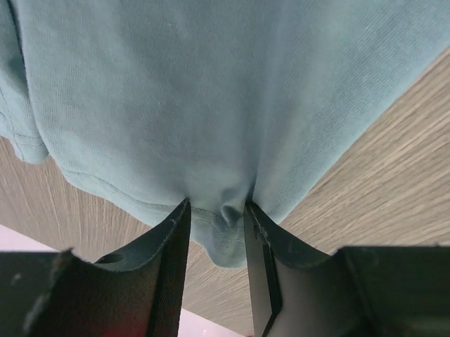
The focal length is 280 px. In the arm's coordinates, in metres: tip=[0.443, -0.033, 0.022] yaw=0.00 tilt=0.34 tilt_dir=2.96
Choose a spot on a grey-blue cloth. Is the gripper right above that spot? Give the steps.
Grey-blue cloth: at (221, 103)
Spot straight below the gripper: (219, 203)
Gap right in the image ≈ 0.001 m
Gap up in the image ≈ 0.062 m
Image right, in the arm's axes = (cos(yaw), sin(yaw)) = (cos(0.00), sin(0.00)) = (1.000, 0.000)
Image up, in the arm's axes = (-sin(yaw), cos(yaw)) = (0.000, 1.000)
Move = gap right × image right + gap up × image up = 0.001 × (1.000, 0.000) + 0.062 × (0.000, 1.000) = (0.001, 0.062) m
Target = tip + move = (0.443, -0.033) + (0.001, 0.062) = (0.444, 0.029) m
Length of the move = √(0.001² + 0.062²) = 0.062 m
Lined up (within 0.02 m)? 0.062 ≥ 0.02, so no
